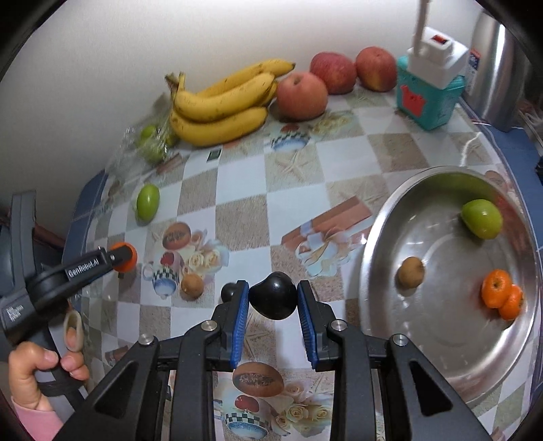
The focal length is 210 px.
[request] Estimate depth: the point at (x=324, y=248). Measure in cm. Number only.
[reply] 19.4
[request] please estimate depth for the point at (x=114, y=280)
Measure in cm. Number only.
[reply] 28.0
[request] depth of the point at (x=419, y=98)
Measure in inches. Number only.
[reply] 6.6
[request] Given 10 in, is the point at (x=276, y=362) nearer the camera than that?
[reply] Yes
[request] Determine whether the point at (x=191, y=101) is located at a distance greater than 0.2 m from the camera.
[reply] Yes
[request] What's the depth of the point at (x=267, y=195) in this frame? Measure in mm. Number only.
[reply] 233
